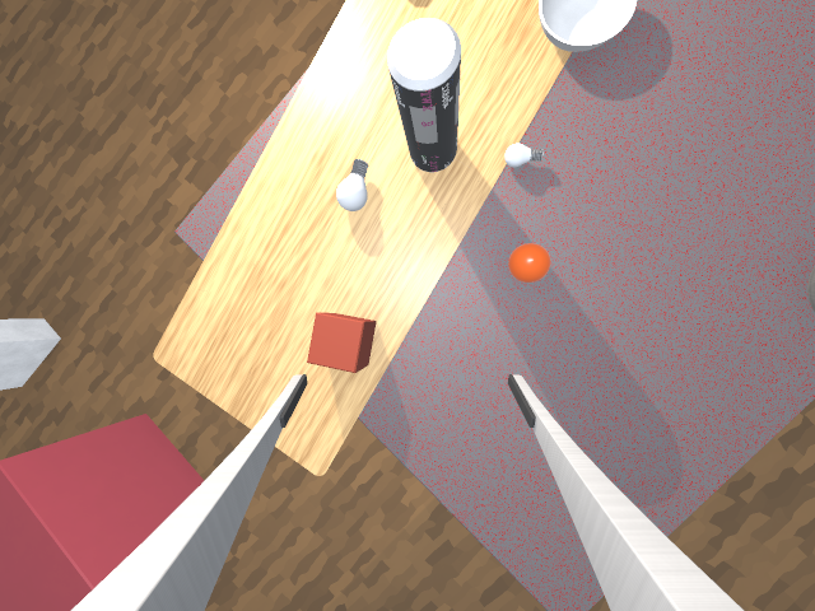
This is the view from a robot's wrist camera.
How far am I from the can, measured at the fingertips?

0.20 m.

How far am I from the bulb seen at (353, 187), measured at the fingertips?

0.25 m.

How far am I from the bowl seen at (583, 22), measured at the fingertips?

0.43 m.

